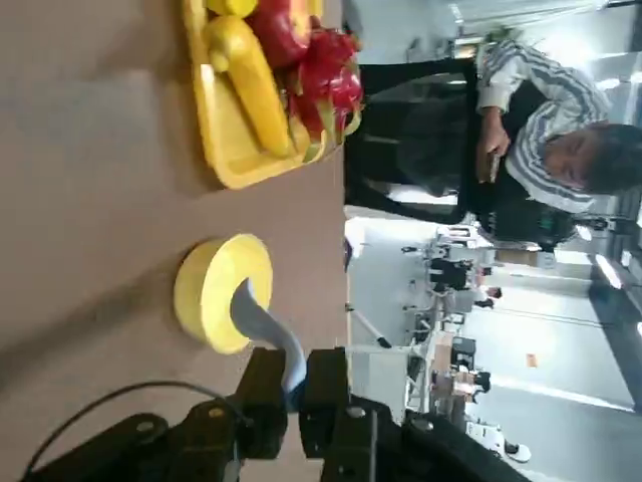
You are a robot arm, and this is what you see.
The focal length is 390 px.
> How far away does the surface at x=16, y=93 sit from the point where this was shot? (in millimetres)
That's 237 millimetres.
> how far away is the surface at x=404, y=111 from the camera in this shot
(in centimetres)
The camera is 129.9 centimetres from the surface at x=404, y=111.
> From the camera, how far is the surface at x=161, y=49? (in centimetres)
Close to 33.0 centimetres.
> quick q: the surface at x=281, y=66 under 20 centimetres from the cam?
No
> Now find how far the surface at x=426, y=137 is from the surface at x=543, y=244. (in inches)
Around 46.2 inches, point to point.
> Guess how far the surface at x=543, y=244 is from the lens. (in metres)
2.039 metres.
